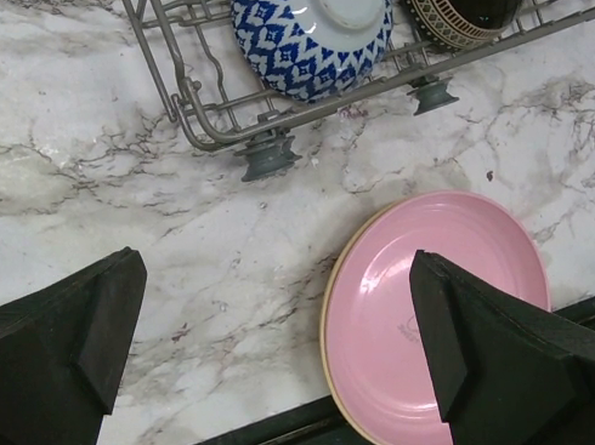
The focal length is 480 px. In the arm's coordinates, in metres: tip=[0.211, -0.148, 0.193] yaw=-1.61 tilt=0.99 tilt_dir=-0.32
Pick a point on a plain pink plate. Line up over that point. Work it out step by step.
Plain pink plate: at (373, 354)
Spot straight below the gripper: (180, 246)
Gap right in the picture ~ 0.143 m
Gap up in the picture ~ -0.082 m
Picture right, in the arm's axes = (cos(yaw), sin(yaw)) = (cos(-1.61), sin(-1.61)) = (-0.039, -0.999)
Picture up, in the arm's axes = (-sin(yaw), cos(yaw)) = (0.999, -0.039)
Move = gap right * picture right + gap up * picture up = 0.143 * (-0.039, -0.999) + (-0.082) * (0.999, -0.039) = (-0.087, -0.140) m
New position = tip + move = (0.211, -0.148) + (-0.087, -0.140) = (0.124, -0.288) m
Length of the move = sqrt((-0.087)**2 + (-0.140)**2) = 0.165 m
Lined up to begin with (within 0.02 m)? 0.165 >= 0.02, so no
